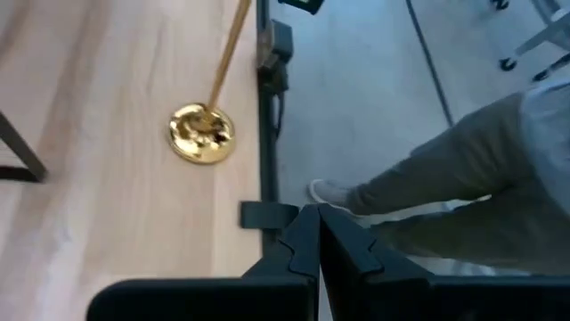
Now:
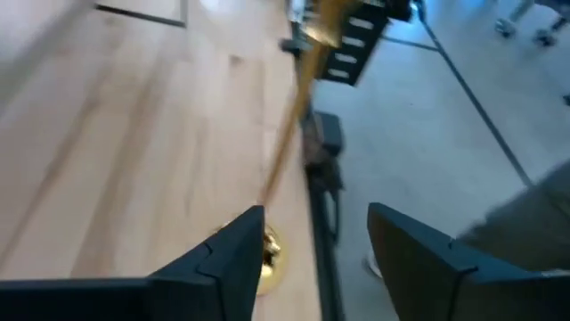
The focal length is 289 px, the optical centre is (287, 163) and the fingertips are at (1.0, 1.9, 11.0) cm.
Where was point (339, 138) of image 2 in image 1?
[290, 46]
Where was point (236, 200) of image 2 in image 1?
[193, 89]
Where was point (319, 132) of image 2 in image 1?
[271, 37]
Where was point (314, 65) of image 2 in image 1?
out of view
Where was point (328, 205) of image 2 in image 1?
[274, 106]
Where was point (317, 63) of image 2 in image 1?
out of view
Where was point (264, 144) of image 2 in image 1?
[221, 45]
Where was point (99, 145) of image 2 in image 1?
[54, 19]
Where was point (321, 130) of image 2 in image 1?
[273, 35]
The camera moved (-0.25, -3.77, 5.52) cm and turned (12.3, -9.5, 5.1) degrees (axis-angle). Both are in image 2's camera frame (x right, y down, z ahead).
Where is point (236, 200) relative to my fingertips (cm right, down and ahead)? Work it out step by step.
Same point in image 1: (193, 89)
Lens distortion: small
With the camera's turn undone = (193, 89) rotated by (-12.3, 9.5, -5.1) degrees = (243, 160)
Shift in y = 160 - 200 = -40 px
Pixels from centre = 160 - 163 = -3 px
Depth = (focal length · move down - pixels from centre · move ahead) / shift = (289 · (-3.77) - (-3) · 5.52) / (-40) = (-1089.53 - (-16.56)) / (-40) = -1072.97 / (-40) = 26.8 cm
Right of the camera = (x - centre x) · depth / focal length = (236 - 287) · 26.8 / 289 = -4.7 cm
Down from the camera = (y - centre y) · depth / focal length = (200 - 163) · 26.8 / 289 = 3.4 cm
From the fingertips = (right, down, depth) - fingertips = (-4.7, 3.4, 26.8) - (1.0, 1.9, 11.0) = (-5.7, 1.5, 15.8) cm
Is that point where the fingertips would close? no
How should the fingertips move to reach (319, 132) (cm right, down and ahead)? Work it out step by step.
Same point in image 1: (271, 37)
Lens distortion: small
With the camera's turn undone = (271, 37) rotated by (-12.3, 9.5, -5.1) degrees = (311, 105)
Shift in y = 105 - 132 = -27 px
Pixels from centre = 105 - 163 = -58 px
Depth = (focal length · move down - pixels from centre · move ahead) / shift = (289 · (-3.77) - (-58) · 5.52) / (-27) = (-1089.53 - (-320.16)) / (-27) = -769.37 / (-27) = 28.5 cm
Right of the camera = (x - centre x) · depth / focal length = (319 - 287) · 28.5 / 289 = 3.2 cm
Down from the camera = (y - centre y) · depth / focal length = (132 - 163) · 28.5 / 289 = -3.1 cm
From the fingertips = (right, down, depth) - fingertips = (3.2, -3.1, 28.5) - (1.0, 1.9, 11.0) = (2.2, -5.0, 17.5) cm
Is that point where the fingertips would close? no
